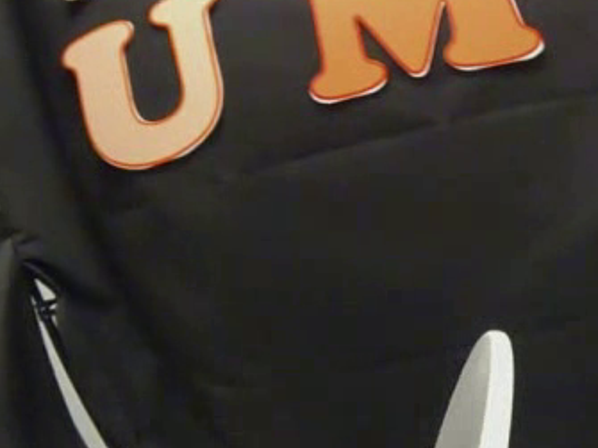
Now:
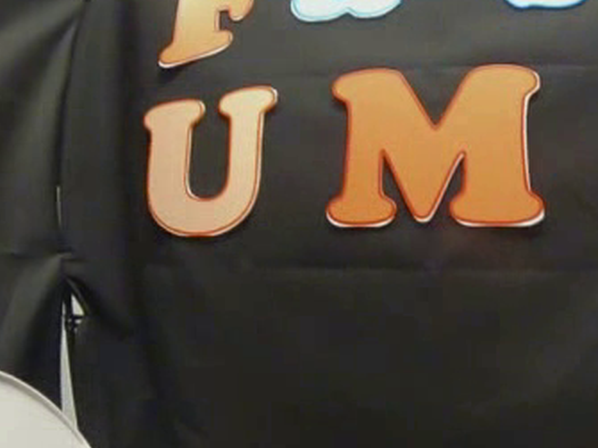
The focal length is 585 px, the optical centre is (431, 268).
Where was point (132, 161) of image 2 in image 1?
[59, 110]
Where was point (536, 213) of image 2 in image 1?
[535, 44]
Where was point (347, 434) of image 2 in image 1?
[406, 329]
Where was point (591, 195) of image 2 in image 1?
[582, 20]
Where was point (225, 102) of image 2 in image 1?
[157, 12]
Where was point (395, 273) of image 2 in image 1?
[402, 138]
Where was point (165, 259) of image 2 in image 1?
[129, 202]
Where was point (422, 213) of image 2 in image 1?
[416, 68]
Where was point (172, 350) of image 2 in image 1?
[176, 298]
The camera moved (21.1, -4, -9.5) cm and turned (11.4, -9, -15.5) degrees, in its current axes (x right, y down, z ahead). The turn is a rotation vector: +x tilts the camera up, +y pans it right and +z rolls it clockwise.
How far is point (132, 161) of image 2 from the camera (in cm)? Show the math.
Same point in image 1: (59, 110)
Lens distortion: too large to triangulate
Estimated depth ≈ 120.4 cm
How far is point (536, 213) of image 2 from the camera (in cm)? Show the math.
Same point in image 1: (535, 44)
Lens distortion: too large to triangulate
Estimated depth ≈ 100.5 cm
